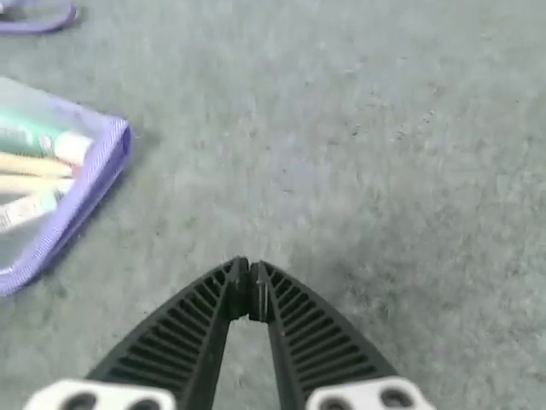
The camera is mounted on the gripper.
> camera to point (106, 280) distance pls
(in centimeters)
22.2 centimeters
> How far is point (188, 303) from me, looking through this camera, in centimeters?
10.3 centimeters
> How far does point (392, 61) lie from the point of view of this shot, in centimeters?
33.0 centimeters
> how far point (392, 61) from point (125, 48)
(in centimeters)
22.3 centimeters
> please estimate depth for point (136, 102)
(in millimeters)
289 millimeters
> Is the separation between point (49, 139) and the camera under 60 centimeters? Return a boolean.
true
